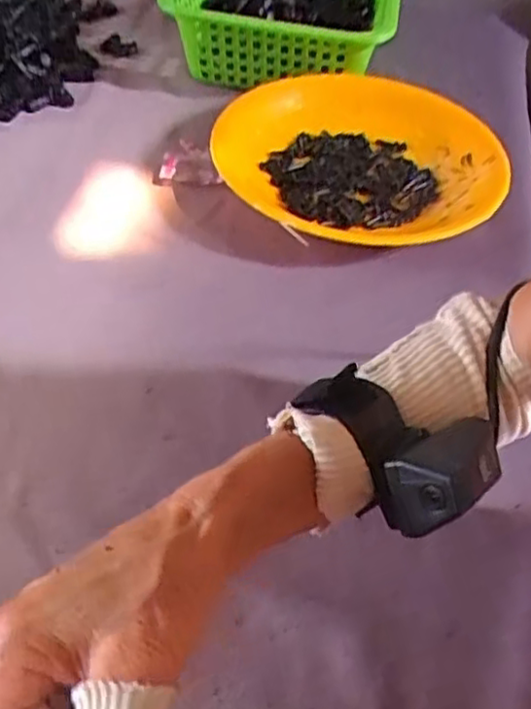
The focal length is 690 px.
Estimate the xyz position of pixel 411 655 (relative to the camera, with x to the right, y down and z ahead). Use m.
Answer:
(0.077, 0.159, 0.342)

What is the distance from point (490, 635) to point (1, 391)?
33.4 cm

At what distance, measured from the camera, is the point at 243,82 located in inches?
29.20

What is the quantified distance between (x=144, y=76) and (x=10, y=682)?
70.0 centimetres

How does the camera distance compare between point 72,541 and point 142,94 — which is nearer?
point 72,541

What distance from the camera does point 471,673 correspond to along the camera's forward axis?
33.5 cm

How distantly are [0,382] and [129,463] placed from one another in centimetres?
10.8

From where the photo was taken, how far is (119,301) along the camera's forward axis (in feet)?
1.684

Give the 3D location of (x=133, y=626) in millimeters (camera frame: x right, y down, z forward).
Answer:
(-41, 85, 205)

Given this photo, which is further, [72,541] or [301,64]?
[301,64]

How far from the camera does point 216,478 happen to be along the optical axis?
25.9cm

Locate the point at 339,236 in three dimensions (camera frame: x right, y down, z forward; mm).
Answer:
(56, -87, 534)

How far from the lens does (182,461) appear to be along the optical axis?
0.424 m

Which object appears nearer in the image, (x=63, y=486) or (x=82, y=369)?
(x=63, y=486)

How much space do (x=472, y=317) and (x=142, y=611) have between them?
23.0cm

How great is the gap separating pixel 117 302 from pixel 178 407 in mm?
106

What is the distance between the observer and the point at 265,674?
33.0cm

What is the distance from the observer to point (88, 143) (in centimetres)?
70.2

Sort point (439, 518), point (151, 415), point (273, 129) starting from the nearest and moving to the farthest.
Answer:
point (439, 518), point (151, 415), point (273, 129)

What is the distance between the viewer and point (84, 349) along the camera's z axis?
1.580ft

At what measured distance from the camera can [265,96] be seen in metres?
0.680

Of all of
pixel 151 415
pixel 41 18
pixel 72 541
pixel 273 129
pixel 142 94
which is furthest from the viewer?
pixel 41 18
